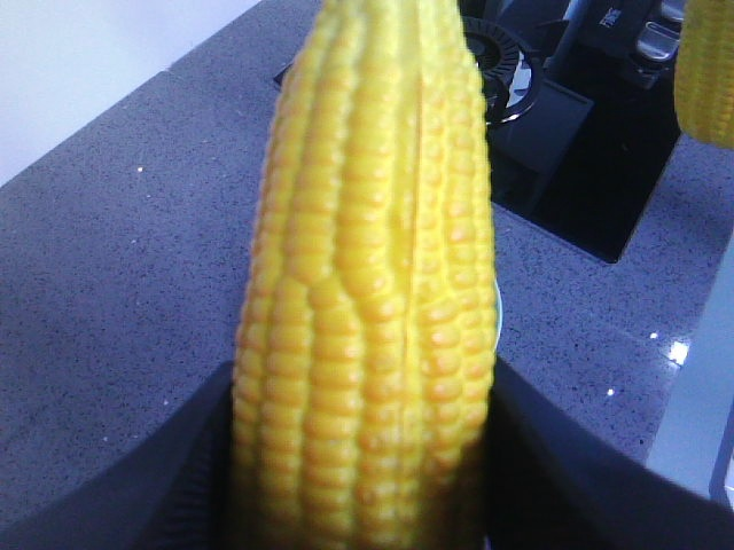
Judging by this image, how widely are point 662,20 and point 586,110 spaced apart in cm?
16.9

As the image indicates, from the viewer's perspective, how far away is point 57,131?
0.557 m

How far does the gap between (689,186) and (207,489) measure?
0.637m

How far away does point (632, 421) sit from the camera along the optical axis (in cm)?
45.2

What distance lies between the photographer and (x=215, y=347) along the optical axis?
18.14 inches

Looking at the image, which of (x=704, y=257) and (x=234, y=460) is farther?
(x=704, y=257)

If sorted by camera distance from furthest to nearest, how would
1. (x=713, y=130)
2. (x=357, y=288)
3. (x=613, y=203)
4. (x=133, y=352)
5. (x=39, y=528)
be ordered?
(x=613, y=203) > (x=133, y=352) > (x=713, y=130) > (x=357, y=288) > (x=39, y=528)

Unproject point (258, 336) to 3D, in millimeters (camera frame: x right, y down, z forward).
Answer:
(-15, 14, 90)

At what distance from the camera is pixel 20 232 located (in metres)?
0.508

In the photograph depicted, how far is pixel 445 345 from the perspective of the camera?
89 mm

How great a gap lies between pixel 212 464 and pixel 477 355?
1.79 inches

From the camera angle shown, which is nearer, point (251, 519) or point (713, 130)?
point (251, 519)

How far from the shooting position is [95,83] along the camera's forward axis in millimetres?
567

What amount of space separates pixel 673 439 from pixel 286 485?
46.6 cm

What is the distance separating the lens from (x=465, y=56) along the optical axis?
0.324ft

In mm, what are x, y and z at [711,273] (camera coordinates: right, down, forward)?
(339, 21, 533)

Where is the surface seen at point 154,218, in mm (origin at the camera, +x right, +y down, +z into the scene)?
(-181, -30, 526)

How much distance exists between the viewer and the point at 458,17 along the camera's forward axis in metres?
0.101

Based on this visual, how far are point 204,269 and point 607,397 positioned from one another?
353mm

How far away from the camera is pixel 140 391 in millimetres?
439

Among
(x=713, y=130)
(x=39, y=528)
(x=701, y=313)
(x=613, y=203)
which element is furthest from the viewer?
(x=613, y=203)

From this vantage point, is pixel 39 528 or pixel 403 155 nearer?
pixel 39 528
